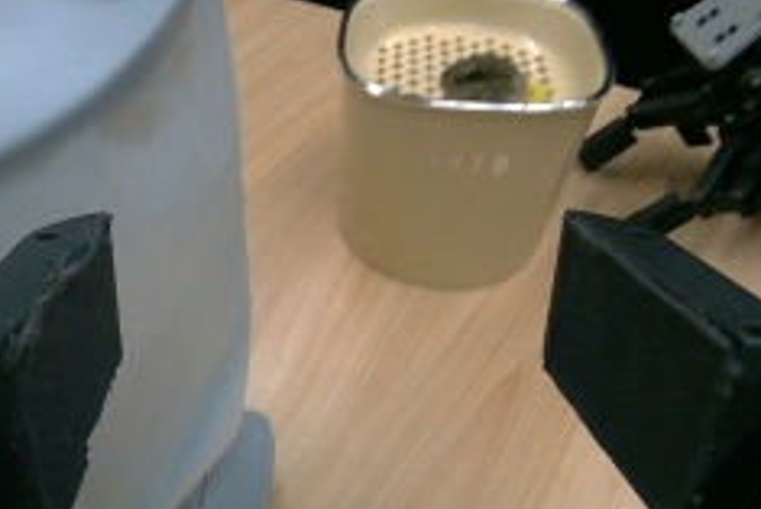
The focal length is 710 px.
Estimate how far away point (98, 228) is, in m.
0.10
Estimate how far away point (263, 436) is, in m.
0.32
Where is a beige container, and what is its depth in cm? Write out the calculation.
Pixel: (477, 63)
Edges: (344, 134), (584, 134)
Size in the image = 584 − 344 = 240 px
True size ≈ 12.3 cm
Depth = focal length × true size / size in the image = 710 × 12.3 / 240 = 36.4 cm
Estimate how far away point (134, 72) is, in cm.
13.3
